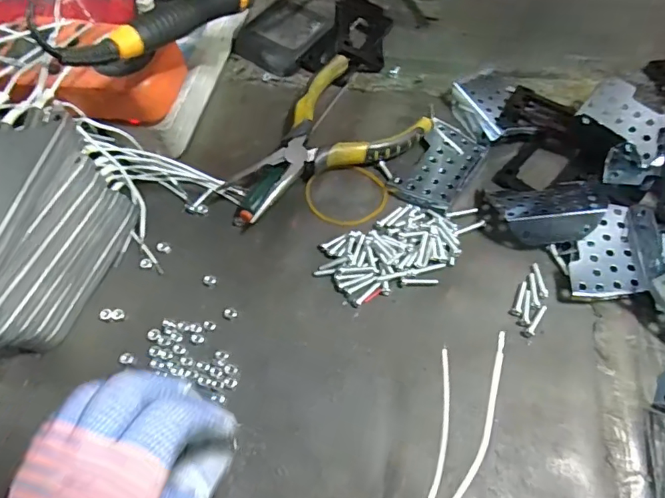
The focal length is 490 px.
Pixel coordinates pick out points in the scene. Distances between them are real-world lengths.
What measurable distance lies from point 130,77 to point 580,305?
317mm

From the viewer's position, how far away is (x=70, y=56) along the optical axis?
24.6 cm

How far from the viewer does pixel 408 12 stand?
44.3cm

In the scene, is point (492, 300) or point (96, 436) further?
point (492, 300)

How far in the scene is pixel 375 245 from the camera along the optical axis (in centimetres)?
31.6

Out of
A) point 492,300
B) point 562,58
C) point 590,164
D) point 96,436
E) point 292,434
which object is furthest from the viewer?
point 562,58

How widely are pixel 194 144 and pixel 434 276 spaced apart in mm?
209

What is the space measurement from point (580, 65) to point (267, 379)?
35.0 centimetres

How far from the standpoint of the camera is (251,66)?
1.353 ft

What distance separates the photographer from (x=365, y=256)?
0.314m

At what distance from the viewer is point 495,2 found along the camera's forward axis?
1.408 feet

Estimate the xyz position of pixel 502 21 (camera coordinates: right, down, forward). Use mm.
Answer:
(146, -195, 420)

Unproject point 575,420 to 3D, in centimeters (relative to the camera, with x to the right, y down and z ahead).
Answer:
(13.3, 9.4, 26.8)

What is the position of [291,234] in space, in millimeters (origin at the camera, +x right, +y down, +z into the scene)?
(-28, -10, 331)

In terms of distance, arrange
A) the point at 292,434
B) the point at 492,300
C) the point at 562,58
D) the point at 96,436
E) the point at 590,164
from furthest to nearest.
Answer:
1. the point at 562,58
2. the point at 590,164
3. the point at 492,300
4. the point at 292,434
5. the point at 96,436

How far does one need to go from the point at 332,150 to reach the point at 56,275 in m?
0.188

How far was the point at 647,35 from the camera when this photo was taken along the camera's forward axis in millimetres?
402

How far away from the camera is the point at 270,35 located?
41.7 cm

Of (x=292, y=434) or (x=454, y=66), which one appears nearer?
(x=292, y=434)

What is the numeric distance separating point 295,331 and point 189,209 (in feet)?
0.383

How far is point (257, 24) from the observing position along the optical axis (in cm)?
42.1

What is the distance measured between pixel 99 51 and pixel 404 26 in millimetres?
273

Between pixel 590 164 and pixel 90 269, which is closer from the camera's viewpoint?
pixel 90 269
